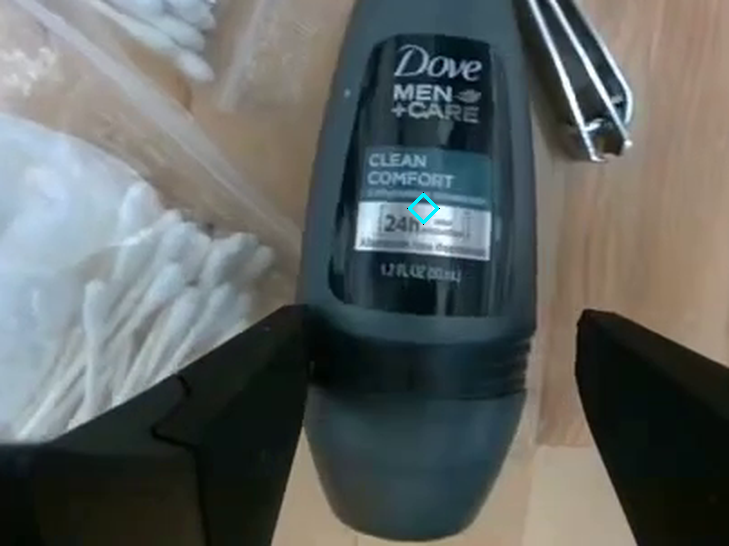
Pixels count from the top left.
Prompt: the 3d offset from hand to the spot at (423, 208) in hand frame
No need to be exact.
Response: Left 0 centimetres, then up 2 centimetres, then forward 0 centimetres.

